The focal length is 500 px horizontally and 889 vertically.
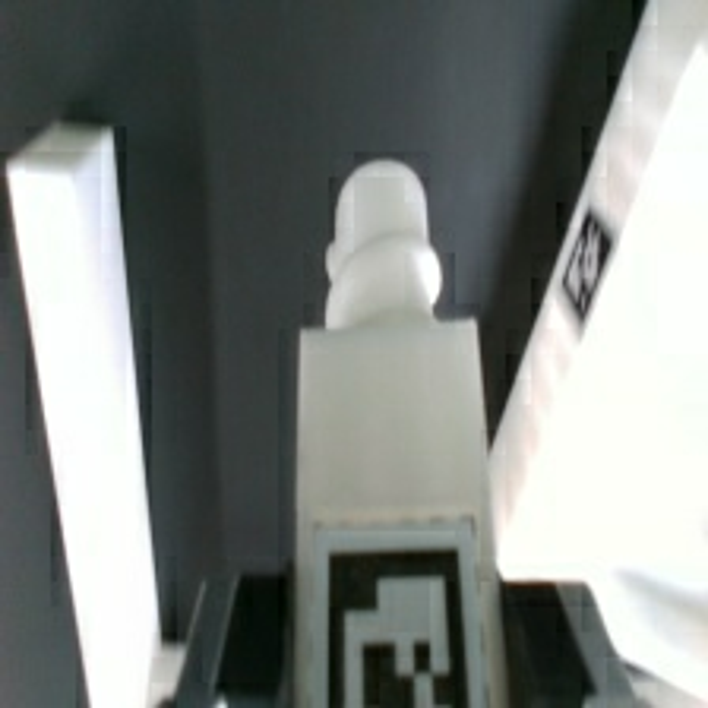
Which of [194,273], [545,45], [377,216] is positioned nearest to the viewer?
[377,216]

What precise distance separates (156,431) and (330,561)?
16.5 centimetres

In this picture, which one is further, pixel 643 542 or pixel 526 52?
pixel 643 542

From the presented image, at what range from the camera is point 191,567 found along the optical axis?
23.9cm

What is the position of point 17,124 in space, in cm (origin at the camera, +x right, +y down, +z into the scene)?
(-12.4, -4.6, 18.1)

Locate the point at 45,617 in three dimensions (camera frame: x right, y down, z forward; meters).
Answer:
(-0.155, 0.075, 0.248)

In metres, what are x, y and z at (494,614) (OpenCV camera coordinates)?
(0.020, 0.022, 0.074)

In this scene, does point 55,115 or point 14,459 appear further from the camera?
point 14,459

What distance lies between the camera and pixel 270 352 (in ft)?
0.679

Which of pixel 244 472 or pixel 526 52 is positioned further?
pixel 244 472

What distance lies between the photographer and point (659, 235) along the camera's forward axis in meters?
0.189

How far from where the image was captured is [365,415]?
0.081m

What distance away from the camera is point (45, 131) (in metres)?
0.181

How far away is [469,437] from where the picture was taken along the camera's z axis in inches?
3.15

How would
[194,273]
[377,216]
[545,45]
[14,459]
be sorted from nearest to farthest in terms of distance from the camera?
[377,216]
[545,45]
[194,273]
[14,459]

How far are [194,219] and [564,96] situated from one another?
0.139 meters

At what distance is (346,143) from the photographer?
184 mm

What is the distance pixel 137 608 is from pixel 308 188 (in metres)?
0.129

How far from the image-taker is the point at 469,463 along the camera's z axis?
79 mm

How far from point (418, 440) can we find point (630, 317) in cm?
15.6

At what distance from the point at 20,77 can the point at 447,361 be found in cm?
17.3

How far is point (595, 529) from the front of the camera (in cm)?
22.4

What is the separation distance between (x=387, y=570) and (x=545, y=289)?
14.7 centimetres
